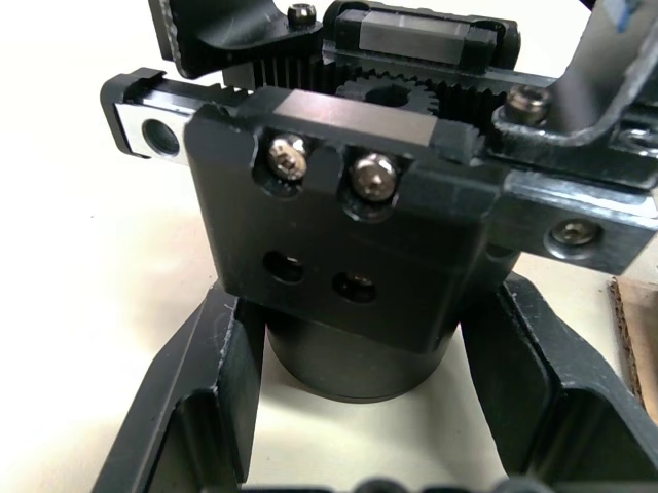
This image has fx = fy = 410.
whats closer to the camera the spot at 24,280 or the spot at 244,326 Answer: The spot at 244,326
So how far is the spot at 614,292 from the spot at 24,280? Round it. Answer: Roughly 16cm
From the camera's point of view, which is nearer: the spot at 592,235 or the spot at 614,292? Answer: The spot at 592,235
